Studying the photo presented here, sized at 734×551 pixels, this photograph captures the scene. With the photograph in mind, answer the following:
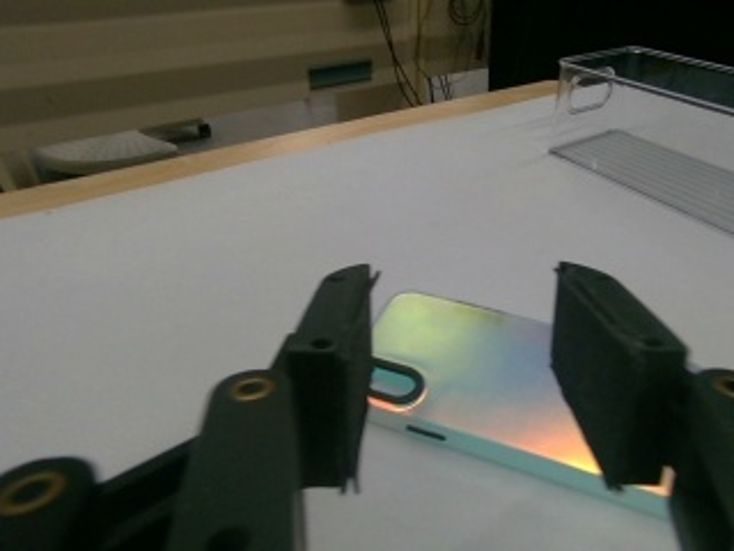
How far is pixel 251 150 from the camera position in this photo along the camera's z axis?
1.575ft

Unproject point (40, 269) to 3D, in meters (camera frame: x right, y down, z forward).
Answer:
(-0.182, -0.003, 0.296)

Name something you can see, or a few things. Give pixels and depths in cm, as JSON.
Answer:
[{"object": "case", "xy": [487, 389], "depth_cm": 19.6}, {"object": "tray", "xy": [728, 196], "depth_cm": 29.8}]

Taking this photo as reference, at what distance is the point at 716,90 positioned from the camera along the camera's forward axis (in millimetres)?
349

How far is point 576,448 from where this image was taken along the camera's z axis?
0.170m

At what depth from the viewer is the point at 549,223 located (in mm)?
312

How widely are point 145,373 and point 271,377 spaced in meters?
0.174

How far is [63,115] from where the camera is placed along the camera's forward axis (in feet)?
4.126

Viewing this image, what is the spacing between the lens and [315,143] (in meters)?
0.492

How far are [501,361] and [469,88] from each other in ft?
5.675

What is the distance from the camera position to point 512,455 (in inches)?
6.85

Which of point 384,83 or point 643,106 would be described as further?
point 384,83

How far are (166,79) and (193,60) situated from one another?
8.4cm

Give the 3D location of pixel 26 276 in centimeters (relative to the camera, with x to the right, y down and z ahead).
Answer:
(-18.6, 0.1, 29.1)

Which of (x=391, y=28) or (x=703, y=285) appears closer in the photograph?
(x=703, y=285)

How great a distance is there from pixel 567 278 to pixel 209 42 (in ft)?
4.702

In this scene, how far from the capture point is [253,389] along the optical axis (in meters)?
0.072

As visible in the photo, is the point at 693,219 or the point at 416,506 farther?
the point at 693,219
